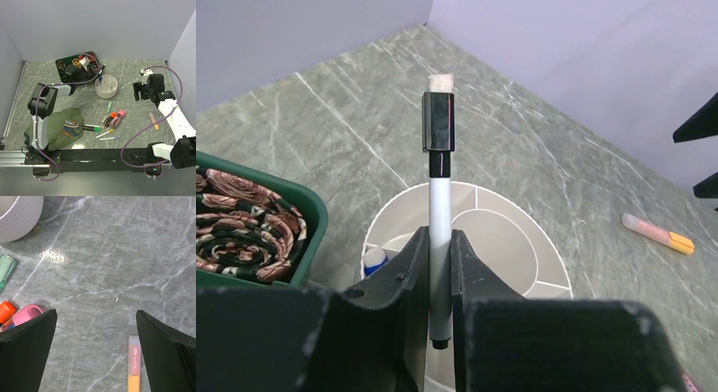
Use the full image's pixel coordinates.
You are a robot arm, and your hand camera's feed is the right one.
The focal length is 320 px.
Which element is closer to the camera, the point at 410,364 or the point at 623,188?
the point at 410,364

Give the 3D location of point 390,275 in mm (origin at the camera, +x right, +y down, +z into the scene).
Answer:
(-18, 22, 90)

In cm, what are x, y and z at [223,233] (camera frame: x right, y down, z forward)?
(-15.9, 2.4, 21.7)

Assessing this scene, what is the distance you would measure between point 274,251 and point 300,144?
0.502 ft

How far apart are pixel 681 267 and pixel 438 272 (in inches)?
18.61

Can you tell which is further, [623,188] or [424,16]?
[424,16]

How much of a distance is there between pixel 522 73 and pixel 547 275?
50.1 cm

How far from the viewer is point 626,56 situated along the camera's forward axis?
21.54 inches

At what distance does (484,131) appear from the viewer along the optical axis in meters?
0.48

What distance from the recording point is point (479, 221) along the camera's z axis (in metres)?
0.21

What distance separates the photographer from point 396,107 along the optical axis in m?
0.44

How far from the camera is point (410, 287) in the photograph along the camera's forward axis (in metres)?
0.08

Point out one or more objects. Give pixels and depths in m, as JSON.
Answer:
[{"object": "pen", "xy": [439, 204], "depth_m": 0.127}, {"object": "white cup", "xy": [502, 233], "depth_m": 0.217}, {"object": "green tray", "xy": [310, 214], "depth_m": 0.211}]

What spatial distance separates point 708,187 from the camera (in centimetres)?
26.4

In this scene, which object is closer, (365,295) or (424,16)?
(365,295)

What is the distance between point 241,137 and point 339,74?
170 mm

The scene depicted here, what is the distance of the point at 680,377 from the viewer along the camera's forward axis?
0.03 meters

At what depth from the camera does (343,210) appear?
31.0cm
